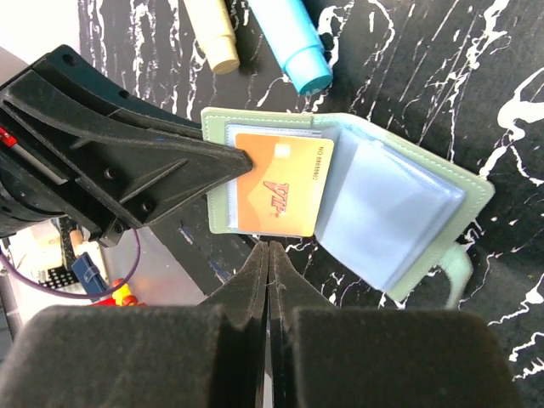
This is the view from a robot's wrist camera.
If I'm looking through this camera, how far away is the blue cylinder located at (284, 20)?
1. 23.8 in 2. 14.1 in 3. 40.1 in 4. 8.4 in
4.
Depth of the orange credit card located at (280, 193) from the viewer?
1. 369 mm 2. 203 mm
2.
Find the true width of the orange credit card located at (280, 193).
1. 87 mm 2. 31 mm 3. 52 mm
3.
